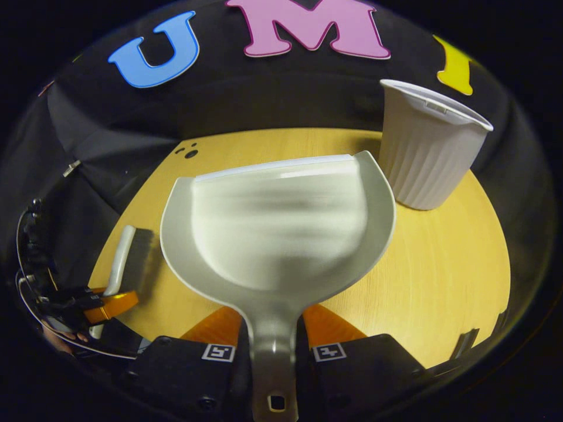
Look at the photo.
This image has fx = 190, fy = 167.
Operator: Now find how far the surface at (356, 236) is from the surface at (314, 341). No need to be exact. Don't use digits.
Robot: Ten centimetres.
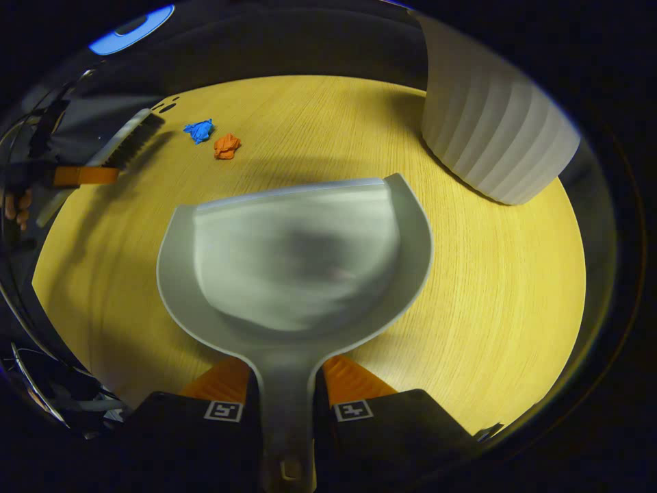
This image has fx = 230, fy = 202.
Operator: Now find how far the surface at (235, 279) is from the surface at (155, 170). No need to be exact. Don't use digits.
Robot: Twenty-five centimetres.
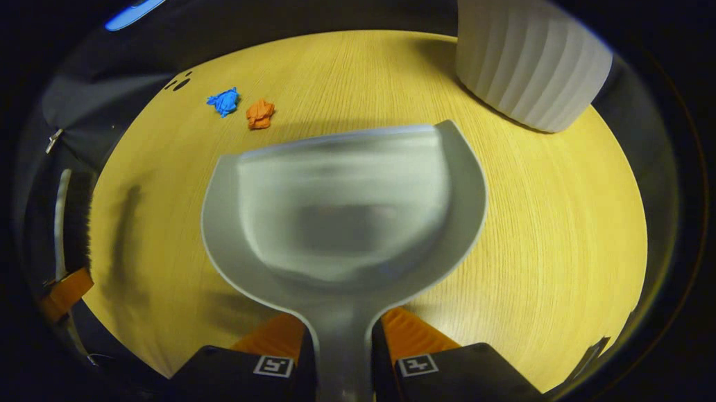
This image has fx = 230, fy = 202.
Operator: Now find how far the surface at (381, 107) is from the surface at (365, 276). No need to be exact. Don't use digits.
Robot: Eighteen centimetres.
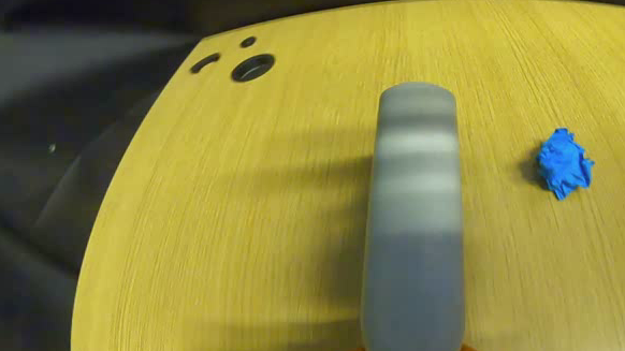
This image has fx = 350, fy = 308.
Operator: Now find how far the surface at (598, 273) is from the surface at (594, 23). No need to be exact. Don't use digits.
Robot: Thirty-five centimetres.
